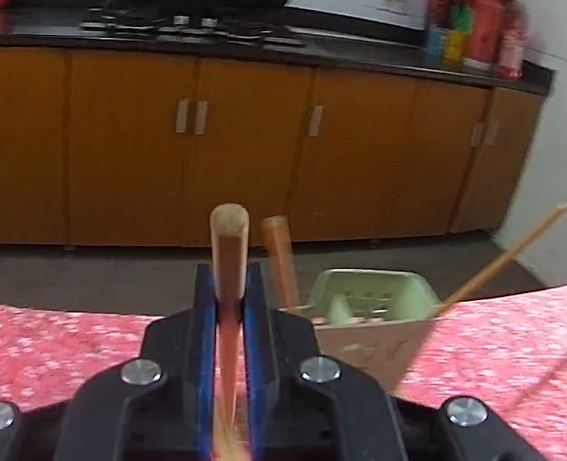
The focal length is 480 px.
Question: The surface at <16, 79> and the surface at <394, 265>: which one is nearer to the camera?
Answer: the surface at <16, 79>

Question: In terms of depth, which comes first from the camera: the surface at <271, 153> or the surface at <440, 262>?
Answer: the surface at <271, 153>

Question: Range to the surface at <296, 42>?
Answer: roughly 1.54 meters

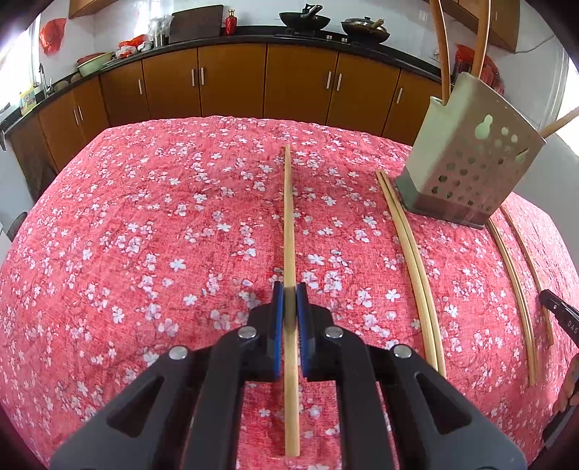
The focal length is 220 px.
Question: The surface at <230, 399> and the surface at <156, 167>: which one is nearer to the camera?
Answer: the surface at <230, 399>

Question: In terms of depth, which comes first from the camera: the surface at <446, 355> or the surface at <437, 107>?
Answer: the surface at <446, 355>

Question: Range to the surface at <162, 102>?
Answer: roughly 1.02 meters

